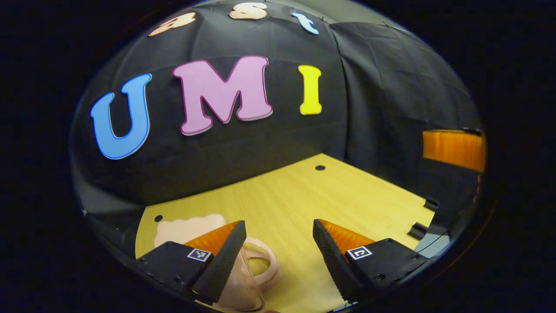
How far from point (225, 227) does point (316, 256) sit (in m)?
0.27

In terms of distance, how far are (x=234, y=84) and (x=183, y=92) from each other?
0.18 m

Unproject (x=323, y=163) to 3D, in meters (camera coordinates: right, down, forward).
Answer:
(0.231, 0.027, 0.666)

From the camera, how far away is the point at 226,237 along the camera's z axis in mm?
98

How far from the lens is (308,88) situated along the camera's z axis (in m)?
0.57

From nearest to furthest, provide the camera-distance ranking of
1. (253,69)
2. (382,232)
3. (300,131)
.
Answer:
(382,232) < (253,69) < (300,131)

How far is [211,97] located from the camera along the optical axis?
0.38 m

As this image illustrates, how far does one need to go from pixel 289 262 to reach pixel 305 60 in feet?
2.83

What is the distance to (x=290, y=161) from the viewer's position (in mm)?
684

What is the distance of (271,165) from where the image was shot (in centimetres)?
64.0

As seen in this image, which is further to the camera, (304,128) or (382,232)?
(304,128)

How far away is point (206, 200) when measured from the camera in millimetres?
486

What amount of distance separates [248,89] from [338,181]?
52.8 centimetres

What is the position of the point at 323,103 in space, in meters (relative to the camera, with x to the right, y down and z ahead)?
(0.240, -0.329, 0.649)

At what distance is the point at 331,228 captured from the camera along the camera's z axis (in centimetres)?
10.8

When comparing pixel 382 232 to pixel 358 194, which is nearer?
pixel 382 232

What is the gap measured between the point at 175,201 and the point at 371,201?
30.64 inches

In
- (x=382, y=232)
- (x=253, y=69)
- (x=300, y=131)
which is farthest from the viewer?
(x=300, y=131)

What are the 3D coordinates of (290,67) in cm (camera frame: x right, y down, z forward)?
(5.7, -45.1, 48.2)

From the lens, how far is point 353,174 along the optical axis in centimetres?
53.7

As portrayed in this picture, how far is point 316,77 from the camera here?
0.56 meters

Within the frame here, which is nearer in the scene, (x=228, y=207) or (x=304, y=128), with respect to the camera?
(x=228, y=207)

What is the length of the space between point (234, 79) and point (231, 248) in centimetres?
51.5
